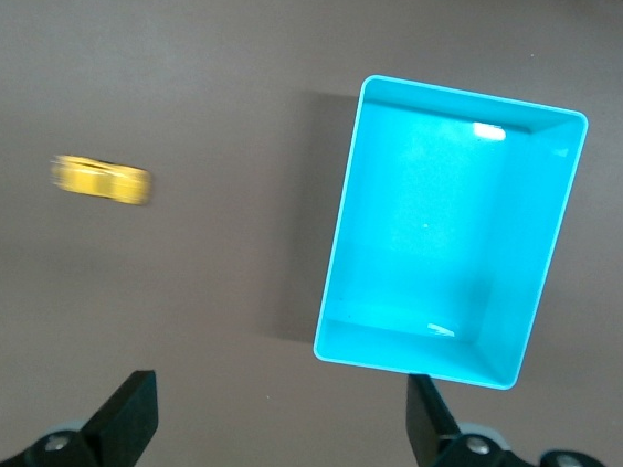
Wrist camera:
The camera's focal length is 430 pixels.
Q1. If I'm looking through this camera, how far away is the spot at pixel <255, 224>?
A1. 570 mm

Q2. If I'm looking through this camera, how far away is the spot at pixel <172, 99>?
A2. 541 mm

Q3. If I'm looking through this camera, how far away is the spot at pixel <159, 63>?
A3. 533 mm

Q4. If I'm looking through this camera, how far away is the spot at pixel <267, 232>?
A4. 572 mm

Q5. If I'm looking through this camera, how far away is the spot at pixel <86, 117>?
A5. 548 mm

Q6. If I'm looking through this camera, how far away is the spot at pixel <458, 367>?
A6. 522 mm

